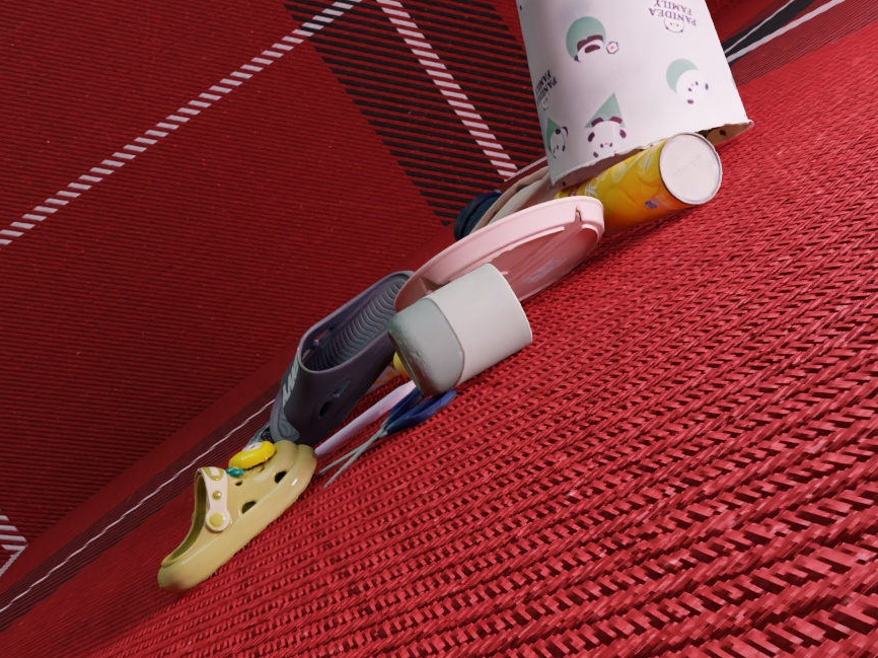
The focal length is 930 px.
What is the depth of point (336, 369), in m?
1.033
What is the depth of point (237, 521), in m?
0.838
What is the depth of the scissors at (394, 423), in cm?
87.0
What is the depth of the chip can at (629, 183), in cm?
95.2
